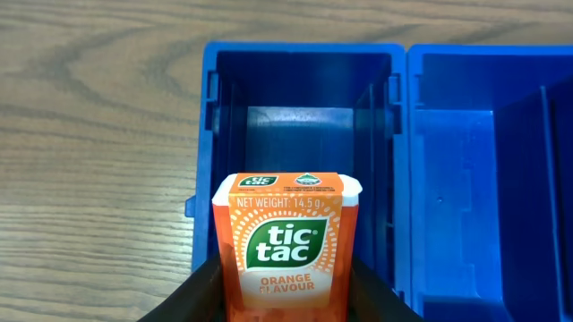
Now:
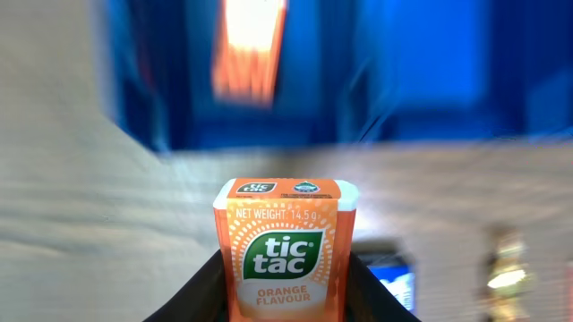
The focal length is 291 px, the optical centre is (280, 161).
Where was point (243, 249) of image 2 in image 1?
moved
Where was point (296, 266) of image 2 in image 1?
moved
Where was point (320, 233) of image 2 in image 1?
moved
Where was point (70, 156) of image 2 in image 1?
[122, 305]
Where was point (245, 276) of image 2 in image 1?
moved
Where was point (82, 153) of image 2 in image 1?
[133, 304]
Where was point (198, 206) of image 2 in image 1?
out of view
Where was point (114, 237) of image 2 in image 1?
out of view
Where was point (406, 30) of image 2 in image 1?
[440, 216]
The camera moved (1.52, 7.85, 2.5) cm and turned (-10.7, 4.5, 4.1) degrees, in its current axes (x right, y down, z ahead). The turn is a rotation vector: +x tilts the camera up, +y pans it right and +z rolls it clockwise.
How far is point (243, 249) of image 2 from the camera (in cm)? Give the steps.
Same point in image 1: it moved, so can't triangulate
Depth ≈ 7.5 cm
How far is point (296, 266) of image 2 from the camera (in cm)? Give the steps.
Same point in image 1: it moved, so can't triangulate
Depth ≈ 7.5 cm
